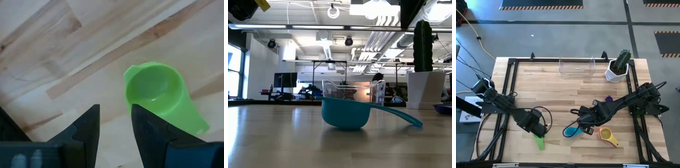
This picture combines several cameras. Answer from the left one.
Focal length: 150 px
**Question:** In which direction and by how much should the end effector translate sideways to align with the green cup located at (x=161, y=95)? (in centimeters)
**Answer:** right 6 cm

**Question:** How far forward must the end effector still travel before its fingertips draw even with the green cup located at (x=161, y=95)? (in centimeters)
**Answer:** 8 cm

